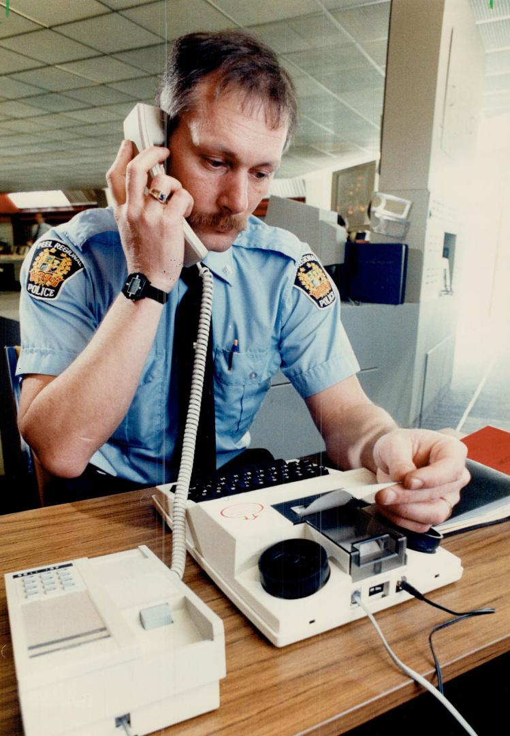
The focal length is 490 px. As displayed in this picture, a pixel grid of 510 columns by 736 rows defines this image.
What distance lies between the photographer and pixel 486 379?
4473 mm

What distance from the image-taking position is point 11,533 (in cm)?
66

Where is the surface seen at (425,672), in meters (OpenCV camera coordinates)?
(0.15, 0.27, 0.44)

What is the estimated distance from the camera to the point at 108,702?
1.16 feet

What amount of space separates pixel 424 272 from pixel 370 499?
2321 mm

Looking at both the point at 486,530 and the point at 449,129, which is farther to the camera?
the point at 449,129

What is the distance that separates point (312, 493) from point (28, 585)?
0.33 meters

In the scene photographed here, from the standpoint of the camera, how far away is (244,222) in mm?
928

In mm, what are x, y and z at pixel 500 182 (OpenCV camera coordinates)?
(1516, -1144, 3043)

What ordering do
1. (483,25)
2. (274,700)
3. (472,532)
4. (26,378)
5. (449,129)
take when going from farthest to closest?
1. (483,25)
2. (449,129)
3. (26,378)
4. (472,532)
5. (274,700)

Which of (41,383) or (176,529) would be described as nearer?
(176,529)

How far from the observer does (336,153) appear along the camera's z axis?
7879 millimetres

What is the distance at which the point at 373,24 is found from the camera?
3.33 m

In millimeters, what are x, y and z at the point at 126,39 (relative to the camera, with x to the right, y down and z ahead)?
(-212, -543, 817)

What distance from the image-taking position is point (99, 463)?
0.95 m

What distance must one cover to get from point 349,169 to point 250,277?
1985 millimetres

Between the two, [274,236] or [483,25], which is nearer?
[274,236]

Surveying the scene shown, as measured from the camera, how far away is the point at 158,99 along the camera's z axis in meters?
0.78

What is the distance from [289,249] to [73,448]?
60 cm

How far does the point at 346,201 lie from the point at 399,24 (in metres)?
1.02

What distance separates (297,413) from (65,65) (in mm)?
1775

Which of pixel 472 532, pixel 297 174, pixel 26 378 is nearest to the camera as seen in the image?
pixel 472 532

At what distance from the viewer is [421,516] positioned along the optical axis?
23.3 inches
